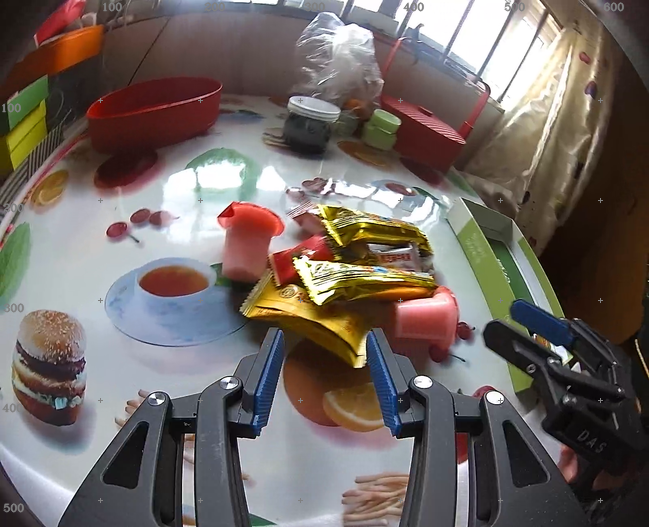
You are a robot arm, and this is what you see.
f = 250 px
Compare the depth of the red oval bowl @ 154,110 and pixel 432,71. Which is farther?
Pixel 432,71.
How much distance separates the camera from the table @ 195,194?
About 7.9 in.
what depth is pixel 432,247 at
About 10.1 in.
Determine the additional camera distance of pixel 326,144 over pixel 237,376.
About 9.1 in.
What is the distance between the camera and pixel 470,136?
About 23.5 in.
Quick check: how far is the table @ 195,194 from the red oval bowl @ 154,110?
About 5.1 in.
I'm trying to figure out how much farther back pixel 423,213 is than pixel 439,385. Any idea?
About 8.6 in.
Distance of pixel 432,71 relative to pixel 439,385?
About 27.3 in.
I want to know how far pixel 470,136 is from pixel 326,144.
About 23.3 in.
